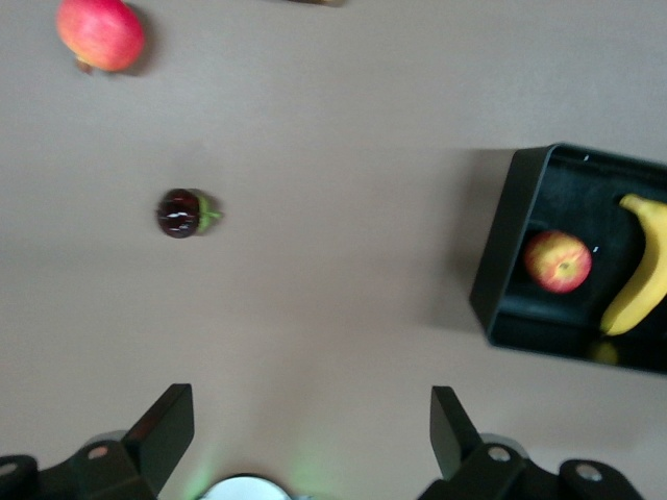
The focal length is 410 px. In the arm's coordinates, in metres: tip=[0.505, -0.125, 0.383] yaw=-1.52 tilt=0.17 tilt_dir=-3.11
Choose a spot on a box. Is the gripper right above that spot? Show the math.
Box: pixel (500, 260)
Where the gripper would land: (329, 227)
Gap right in the picture ≈ 0.207 m
Gap up in the picture ≈ -0.034 m
Picture right, in the arm's axes = (cos(yaw), sin(yaw)) = (cos(-1.52), sin(-1.52)) = (0.051, -0.999)
Picture up, in the arm's axes = (-sin(yaw), cos(yaw)) = (0.999, 0.051)
Move = gap right × picture right + gap up × picture up = 0.207 × (0.051, -0.999) + (-0.034) × (0.999, 0.051) = (-0.023, -0.209) m
Goal = tip + move = (0.505, -0.125) + (-0.023, -0.209) = (0.482, -0.334) m
Distance to move = √((-0.023)² + (-0.209)²) = 0.210 m
Lined up (within 0.02 m)? 0.210 ≥ 0.02, so no
